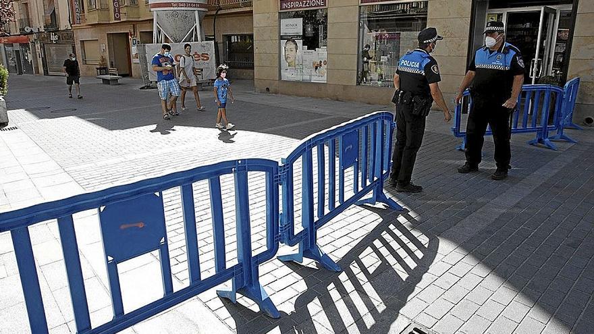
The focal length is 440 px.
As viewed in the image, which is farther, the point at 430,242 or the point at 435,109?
the point at 435,109

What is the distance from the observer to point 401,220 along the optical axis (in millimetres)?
4828

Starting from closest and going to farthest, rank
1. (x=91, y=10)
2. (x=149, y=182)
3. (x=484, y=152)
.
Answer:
(x=149, y=182)
(x=484, y=152)
(x=91, y=10)

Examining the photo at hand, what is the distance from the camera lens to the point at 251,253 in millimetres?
3254

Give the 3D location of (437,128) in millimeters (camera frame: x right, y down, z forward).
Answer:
(3140, -858, 9797)

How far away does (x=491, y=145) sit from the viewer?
26.6 feet

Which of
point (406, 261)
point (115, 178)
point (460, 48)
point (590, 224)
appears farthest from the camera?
point (460, 48)

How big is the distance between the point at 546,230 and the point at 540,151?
3.66m

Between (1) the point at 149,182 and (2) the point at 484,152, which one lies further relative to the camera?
(2) the point at 484,152

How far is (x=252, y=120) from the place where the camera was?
1118 cm

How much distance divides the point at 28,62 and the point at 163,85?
3574 cm

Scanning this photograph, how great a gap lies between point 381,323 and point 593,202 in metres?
3.73

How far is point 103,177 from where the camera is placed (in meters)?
6.43

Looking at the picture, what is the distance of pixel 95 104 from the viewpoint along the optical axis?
15102 mm

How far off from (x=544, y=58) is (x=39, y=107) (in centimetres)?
1536

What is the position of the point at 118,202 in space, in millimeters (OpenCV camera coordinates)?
(-974, 191, 2395)

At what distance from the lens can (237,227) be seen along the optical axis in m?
3.12

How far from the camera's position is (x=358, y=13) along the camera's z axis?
13.3m

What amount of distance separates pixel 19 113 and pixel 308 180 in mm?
13237

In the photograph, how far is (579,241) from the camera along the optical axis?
4.26 meters

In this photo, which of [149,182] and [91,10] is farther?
[91,10]

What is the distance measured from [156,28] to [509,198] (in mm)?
18712

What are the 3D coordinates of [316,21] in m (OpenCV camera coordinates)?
(0.66, -4.84, 14.56)
